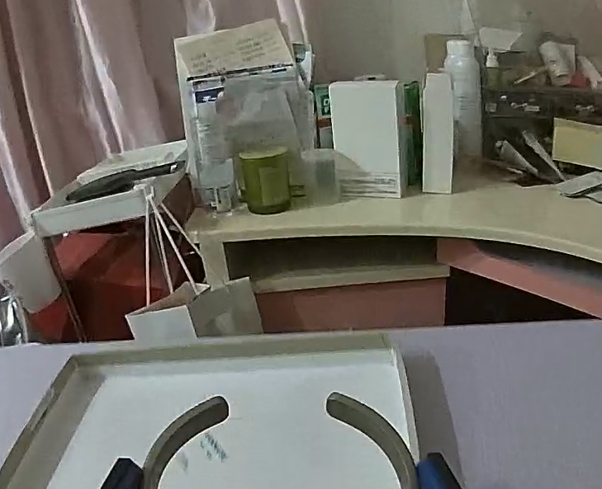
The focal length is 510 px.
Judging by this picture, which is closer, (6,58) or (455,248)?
(455,248)

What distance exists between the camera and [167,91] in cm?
104.1

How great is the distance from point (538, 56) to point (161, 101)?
0.787m

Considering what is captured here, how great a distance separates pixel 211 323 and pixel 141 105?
1.763 feet

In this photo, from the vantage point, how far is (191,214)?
820mm

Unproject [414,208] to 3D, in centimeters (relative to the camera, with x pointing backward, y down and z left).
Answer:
(-77.1, -5.9, -17.4)

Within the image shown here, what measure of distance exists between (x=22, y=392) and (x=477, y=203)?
68.0cm

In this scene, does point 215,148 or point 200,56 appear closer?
point 215,148

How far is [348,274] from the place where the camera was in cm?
79.1

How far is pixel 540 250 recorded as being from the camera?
702 millimetres

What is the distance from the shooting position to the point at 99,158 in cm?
110.2

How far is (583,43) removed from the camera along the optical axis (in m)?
0.931

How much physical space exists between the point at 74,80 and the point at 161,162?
14.82 inches

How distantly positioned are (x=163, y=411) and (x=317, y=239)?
502mm

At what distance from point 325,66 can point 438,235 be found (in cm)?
51.8

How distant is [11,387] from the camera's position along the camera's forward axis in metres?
0.439

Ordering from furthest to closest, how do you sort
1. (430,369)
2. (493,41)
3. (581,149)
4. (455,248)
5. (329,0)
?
(329,0)
(493,41)
(581,149)
(455,248)
(430,369)

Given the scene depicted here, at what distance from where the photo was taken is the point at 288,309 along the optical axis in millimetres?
810

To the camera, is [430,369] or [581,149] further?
[581,149]

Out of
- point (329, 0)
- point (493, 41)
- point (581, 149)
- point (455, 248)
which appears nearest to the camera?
point (455, 248)

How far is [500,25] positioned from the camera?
0.941m

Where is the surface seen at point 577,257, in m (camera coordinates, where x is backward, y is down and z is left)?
(-0.671, 0.004, -0.405)

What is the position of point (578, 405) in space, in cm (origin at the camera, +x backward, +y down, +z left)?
(-33.4, 11.4, -21.4)
